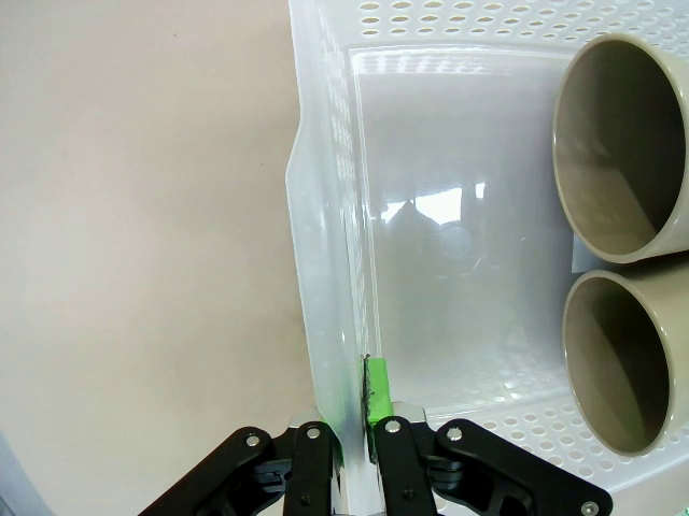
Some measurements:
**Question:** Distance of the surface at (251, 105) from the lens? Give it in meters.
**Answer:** 0.175 m

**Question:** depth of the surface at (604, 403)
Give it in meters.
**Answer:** 0.152 m

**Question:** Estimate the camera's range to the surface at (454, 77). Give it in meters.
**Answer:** 0.165 m

